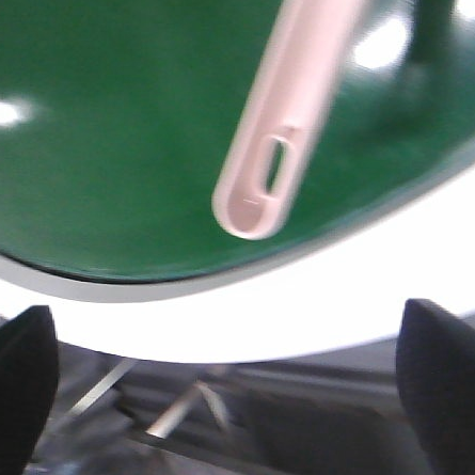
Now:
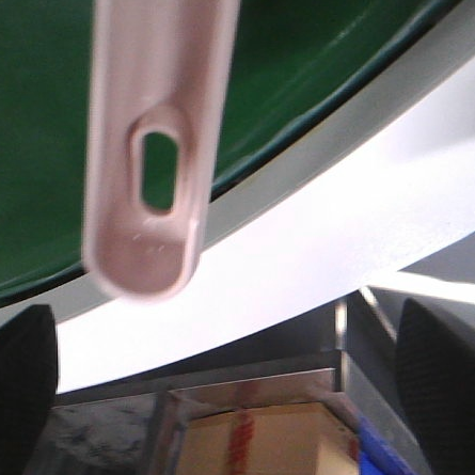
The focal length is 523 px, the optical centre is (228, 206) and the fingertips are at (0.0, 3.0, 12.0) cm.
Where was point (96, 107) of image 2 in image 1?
[254, 113]
